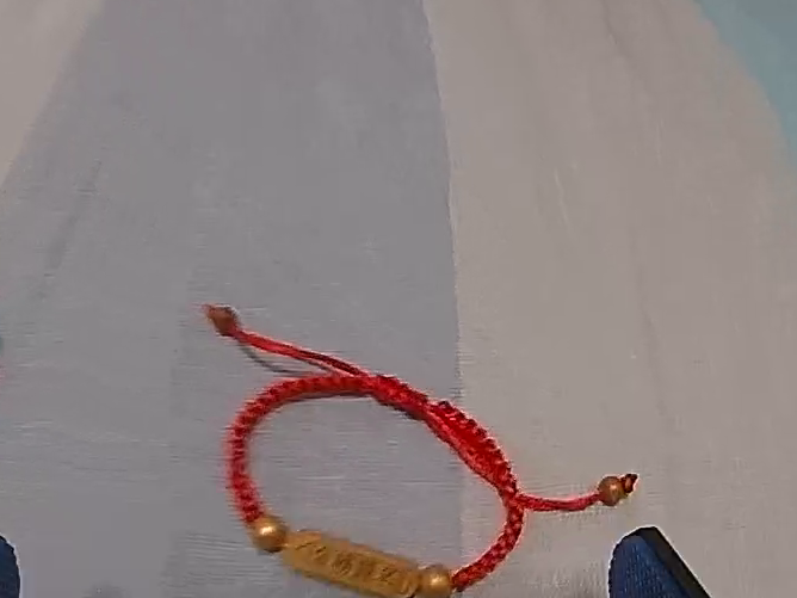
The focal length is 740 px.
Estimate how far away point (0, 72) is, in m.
0.276
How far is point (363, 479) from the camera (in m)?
0.170
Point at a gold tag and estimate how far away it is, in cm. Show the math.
Location: (338, 561)
Endpoints: (285, 545), (418, 588)
Size in the image = √((418 - 285)² + (588 - 545)²) = 140 px
True size ≈ 3.1 cm
Depth = focal length × true size / size in the image = 740 × 3.1 / 140 = 16.4 cm
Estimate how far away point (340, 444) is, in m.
0.175
